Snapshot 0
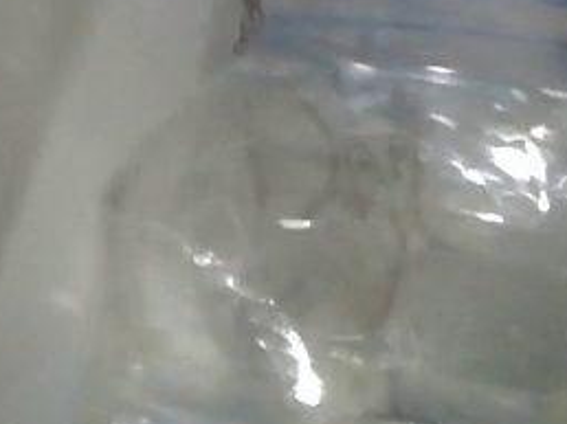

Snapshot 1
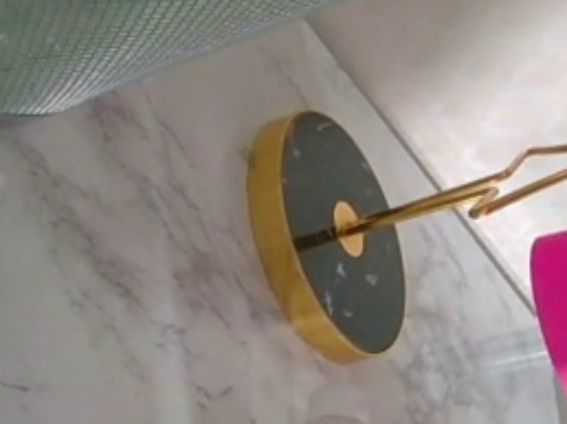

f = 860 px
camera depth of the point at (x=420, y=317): 0.638 metres.
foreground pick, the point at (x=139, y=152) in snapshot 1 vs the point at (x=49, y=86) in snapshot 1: The point at (x=49, y=86) in snapshot 1.
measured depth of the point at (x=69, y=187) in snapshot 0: 0.092 metres.
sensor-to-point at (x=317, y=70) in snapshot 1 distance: 0.606 metres.
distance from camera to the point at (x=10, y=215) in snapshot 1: 0.316 metres.
